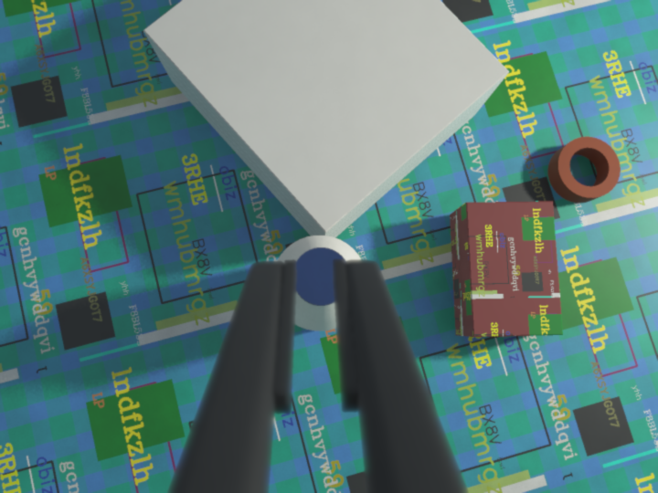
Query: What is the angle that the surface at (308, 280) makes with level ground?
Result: Around 0°.
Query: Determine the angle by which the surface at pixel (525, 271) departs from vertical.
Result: Around 90°.
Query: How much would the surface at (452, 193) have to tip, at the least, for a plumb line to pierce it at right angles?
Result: Around 0°.
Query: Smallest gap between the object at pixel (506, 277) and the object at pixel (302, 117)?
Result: Around 47 mm.
